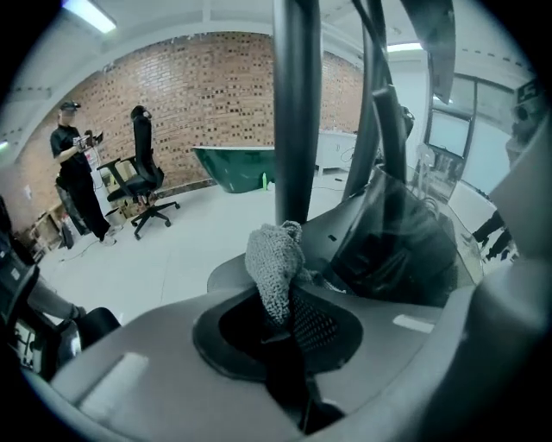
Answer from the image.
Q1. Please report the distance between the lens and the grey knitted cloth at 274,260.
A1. Approximately 0.092 m.

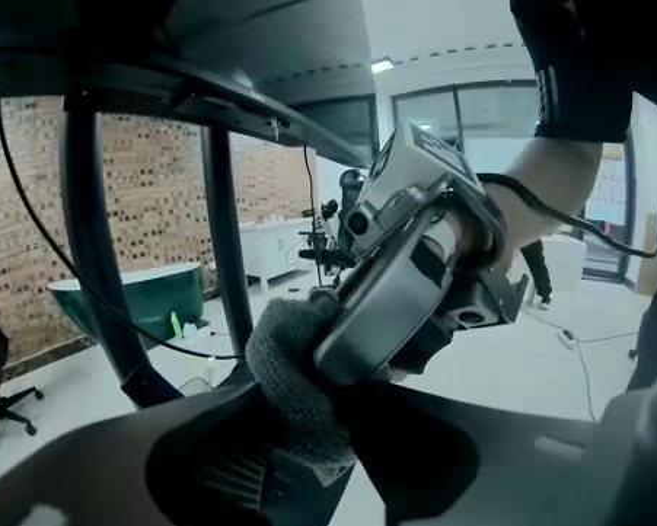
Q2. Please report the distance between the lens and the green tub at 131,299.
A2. Approximately 1.223 m.

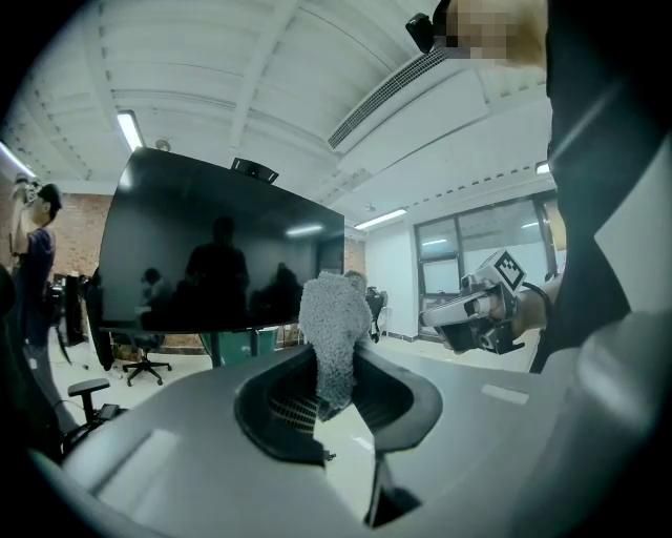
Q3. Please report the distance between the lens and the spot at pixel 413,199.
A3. Approximately 2.968 m.

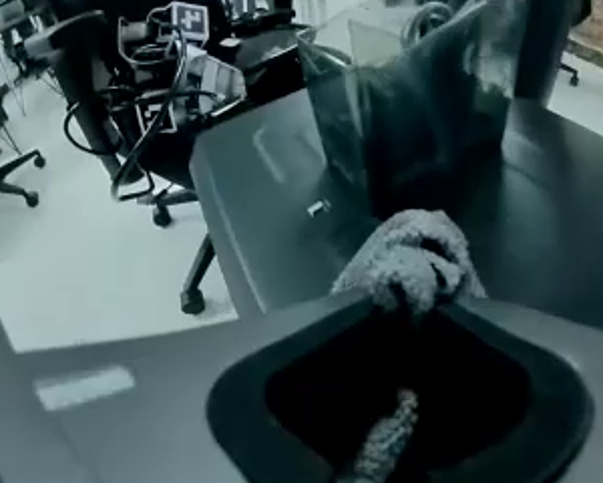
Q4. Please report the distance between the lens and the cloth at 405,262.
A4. Approximately 0.093 m.

